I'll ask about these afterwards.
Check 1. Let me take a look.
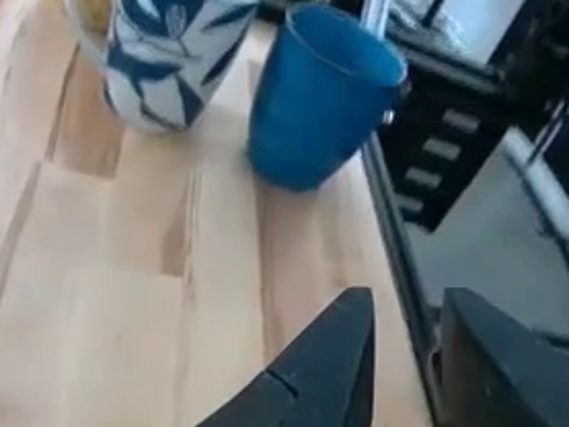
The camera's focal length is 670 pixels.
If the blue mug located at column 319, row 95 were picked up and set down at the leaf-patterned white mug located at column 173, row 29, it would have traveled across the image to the left.
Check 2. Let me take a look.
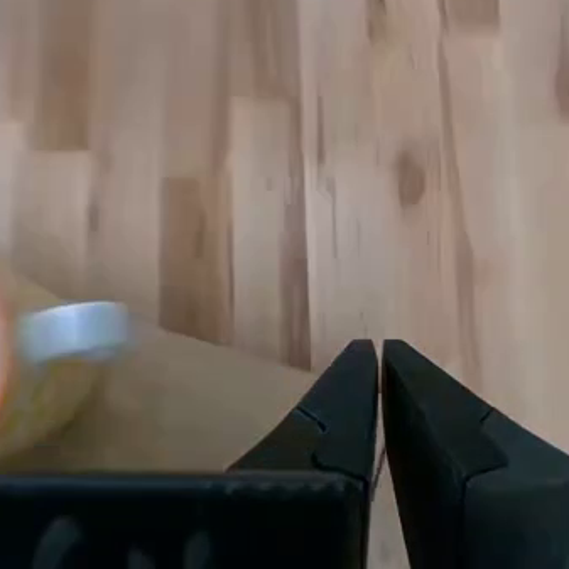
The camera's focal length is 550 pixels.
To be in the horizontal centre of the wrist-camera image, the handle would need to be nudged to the right.
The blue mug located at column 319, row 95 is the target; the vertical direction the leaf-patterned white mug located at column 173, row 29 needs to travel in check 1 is down.
